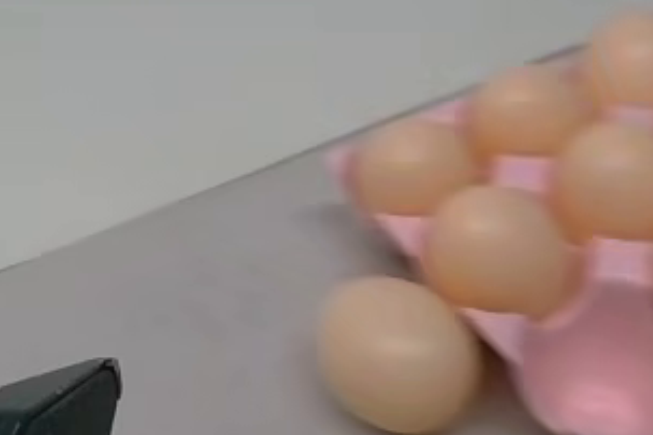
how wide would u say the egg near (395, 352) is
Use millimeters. ~43 mm
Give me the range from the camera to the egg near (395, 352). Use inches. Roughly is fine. ~9 in
